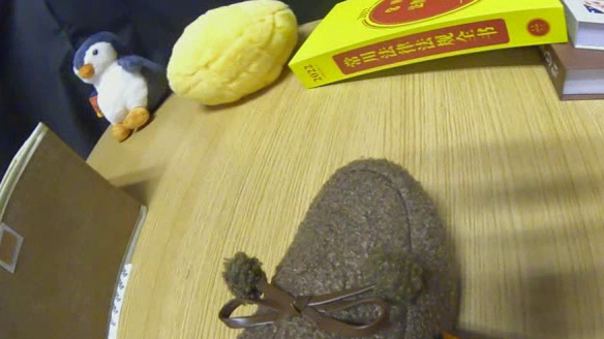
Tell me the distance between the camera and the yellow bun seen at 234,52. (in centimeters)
around 36.1 cm
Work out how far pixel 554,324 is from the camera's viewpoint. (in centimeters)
around 11.6 cm
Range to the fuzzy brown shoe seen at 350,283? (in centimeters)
around 13.6 cm
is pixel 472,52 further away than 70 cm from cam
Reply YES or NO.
NO
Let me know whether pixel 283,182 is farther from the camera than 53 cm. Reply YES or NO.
NO
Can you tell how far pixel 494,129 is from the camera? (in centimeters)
around 20.7 cm
